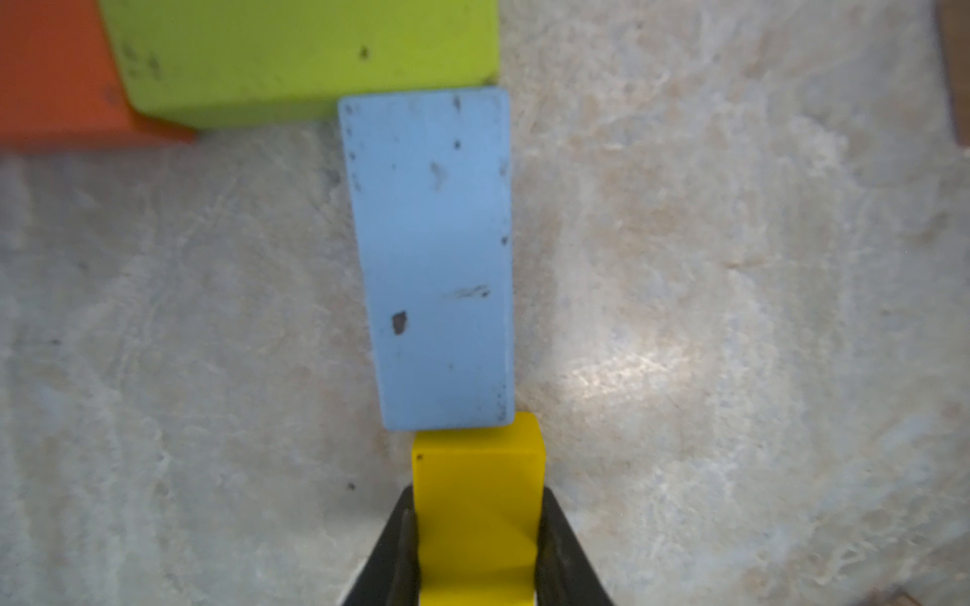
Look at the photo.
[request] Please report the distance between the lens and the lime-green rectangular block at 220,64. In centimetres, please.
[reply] ~5.4 cm.
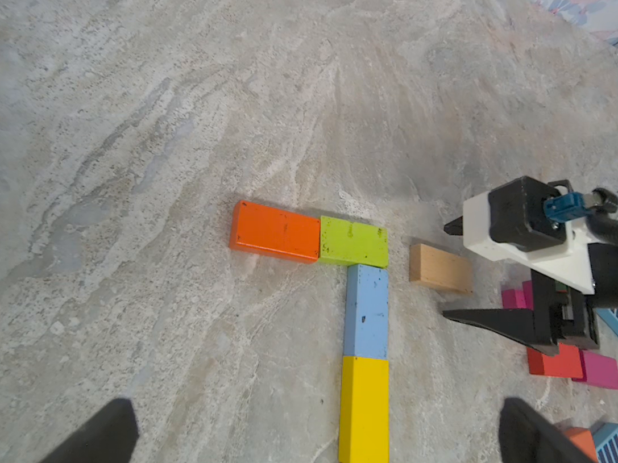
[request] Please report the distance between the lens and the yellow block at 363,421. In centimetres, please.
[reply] ~24.9 cm.
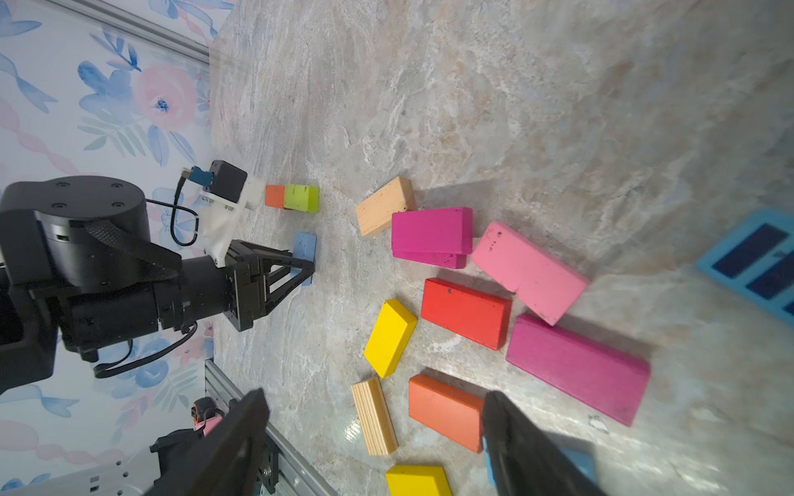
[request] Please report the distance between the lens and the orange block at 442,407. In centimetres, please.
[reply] ~20.8 cm.
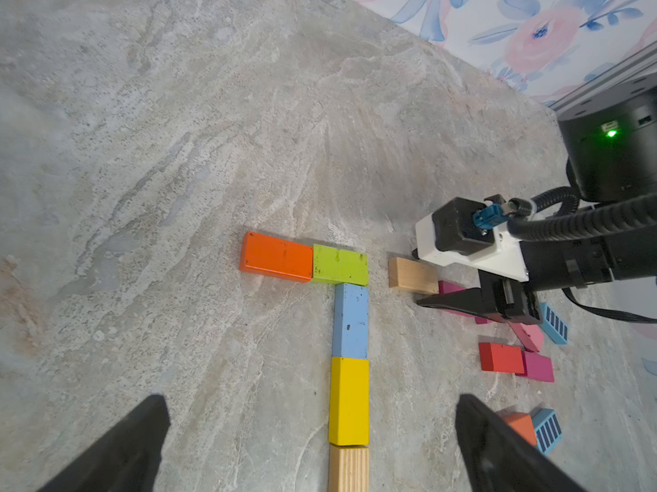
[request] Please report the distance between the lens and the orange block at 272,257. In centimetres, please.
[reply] ~24.8 cm.
